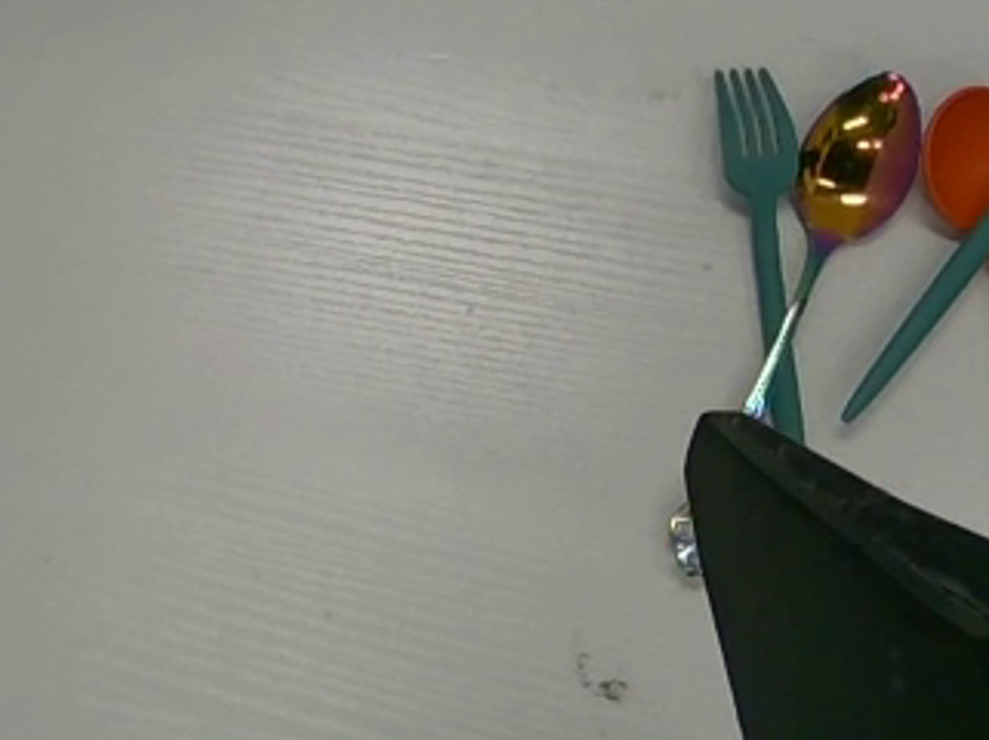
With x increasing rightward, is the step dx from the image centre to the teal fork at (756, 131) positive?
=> Yes
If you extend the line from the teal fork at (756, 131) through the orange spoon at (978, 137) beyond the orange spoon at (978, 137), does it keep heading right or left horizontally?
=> Right
